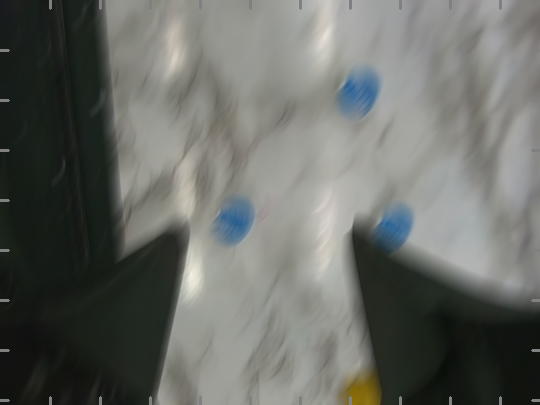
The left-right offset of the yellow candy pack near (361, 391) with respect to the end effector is 7.0 cm right.
